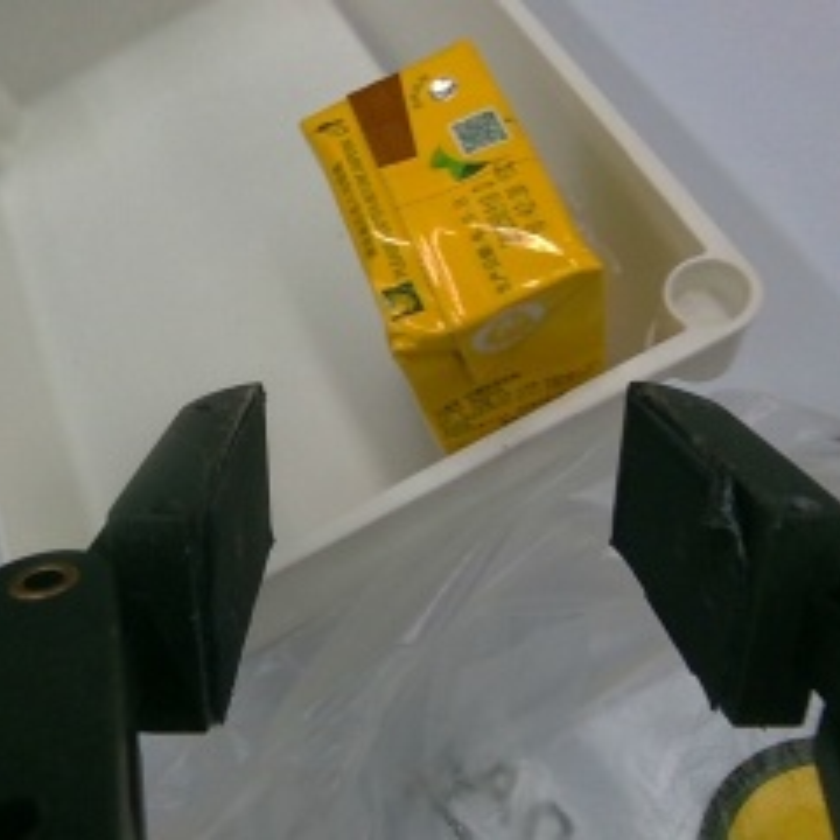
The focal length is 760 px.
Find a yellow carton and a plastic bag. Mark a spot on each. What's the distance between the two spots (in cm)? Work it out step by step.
Yellow carton: at (481, 264), depth ~ 13.4 cm
Plastic bag: at (477, 705), depth ~ 20.6 cm
Offset in the image plane ~ 10.5 cm
Depth offset = 20.6 - 13.4 = 7.2 cm
Straight-line distance = sqrt(offset in the image plane**2 + depth offset**2) = sqrt(10.5**2 + 7.2**2) = 12.7 cm
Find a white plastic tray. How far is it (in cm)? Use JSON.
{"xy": [152, 271], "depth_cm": 29.4}
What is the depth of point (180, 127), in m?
0.32
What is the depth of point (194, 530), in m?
0.07
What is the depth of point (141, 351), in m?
0.28
